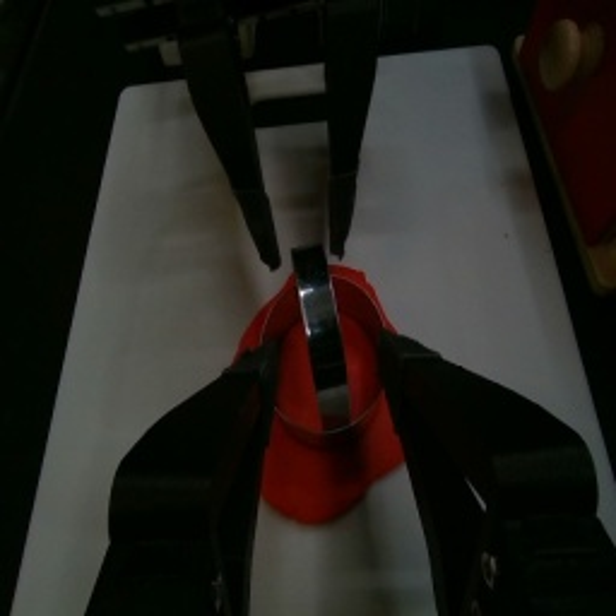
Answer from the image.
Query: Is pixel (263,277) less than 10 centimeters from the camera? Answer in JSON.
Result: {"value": false}
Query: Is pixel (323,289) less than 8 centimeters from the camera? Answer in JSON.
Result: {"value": false}
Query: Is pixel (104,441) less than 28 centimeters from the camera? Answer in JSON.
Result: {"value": true}
